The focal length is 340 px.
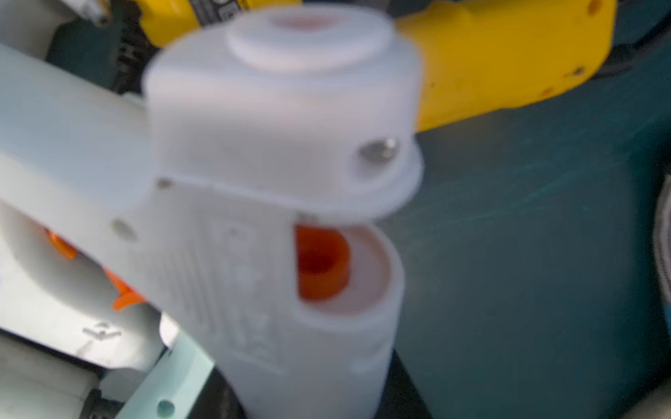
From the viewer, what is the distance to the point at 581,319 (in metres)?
0.172

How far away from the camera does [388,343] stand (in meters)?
0.069

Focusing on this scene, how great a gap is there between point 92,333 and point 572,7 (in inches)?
6.65

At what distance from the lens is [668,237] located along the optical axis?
153 millimetres

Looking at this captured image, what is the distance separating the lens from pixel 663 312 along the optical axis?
0.177 meters

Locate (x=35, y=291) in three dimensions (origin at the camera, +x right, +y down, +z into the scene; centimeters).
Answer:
(-9.6, 2.5, 9.9)

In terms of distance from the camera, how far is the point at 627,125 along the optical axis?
0.140 m

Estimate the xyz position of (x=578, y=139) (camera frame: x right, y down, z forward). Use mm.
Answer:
(91, -26, 138)

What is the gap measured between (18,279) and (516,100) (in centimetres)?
15.7

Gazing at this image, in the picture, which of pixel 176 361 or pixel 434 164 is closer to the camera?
pixel 176 361

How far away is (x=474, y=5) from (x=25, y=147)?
0.343ft

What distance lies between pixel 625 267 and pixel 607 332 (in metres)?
0.032

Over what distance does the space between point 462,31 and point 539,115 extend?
0.065 metres

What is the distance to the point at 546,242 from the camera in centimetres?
15.4

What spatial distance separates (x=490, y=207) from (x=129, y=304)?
139 millimetres

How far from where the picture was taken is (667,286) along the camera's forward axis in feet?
0.526

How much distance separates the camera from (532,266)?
15.7 cm

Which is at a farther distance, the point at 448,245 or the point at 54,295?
the point at 448,245

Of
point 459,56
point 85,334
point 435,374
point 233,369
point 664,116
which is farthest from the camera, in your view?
point 435,374

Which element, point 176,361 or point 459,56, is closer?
point 459,56

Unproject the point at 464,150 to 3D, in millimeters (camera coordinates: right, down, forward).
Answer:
(48, -22, 133)

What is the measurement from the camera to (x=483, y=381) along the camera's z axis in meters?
0.178

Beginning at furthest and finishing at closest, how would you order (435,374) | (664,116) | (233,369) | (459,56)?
(435,374) → (664,116) → (459,56) → (233,369)
